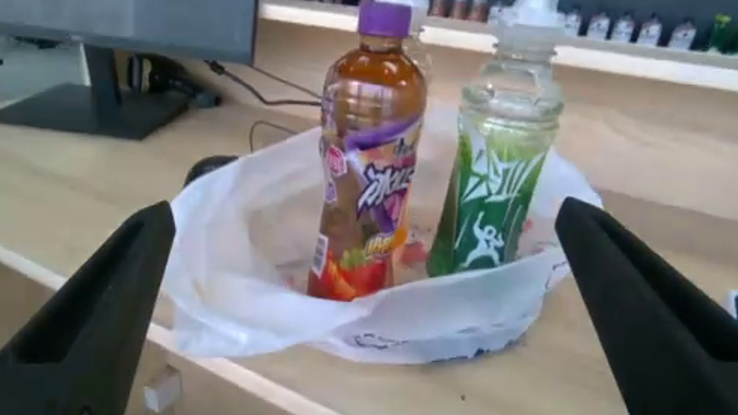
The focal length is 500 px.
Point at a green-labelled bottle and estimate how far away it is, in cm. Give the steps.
Location: (501, 162)
Edges: (457, 144), (543, 161)
Span in pixels = √((543 − 457)² + (161 − 144)²) = 88 px
Real span ≈ 5.7 cm
Depth = focal length × real span / span in pixels = 500 × 5.7 / 88 = 32.4 cm
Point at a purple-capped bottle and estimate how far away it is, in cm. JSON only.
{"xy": [370, 145], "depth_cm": 28.7}
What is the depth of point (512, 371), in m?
0.34
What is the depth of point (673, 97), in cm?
55.5
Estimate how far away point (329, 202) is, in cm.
32.4
